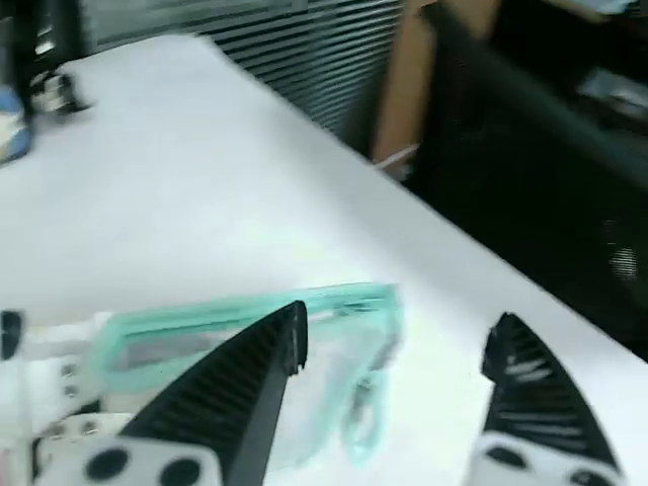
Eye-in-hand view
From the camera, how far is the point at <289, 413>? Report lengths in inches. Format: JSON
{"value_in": 14.3}
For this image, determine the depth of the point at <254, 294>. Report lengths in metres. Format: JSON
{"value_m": 0.430}
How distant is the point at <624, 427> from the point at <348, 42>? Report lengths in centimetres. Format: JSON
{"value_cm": 102.8}
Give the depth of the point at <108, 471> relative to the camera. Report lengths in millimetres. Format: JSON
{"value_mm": 72}
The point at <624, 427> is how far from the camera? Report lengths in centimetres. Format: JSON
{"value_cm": 41.3}
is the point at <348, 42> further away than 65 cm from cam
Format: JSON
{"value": true}
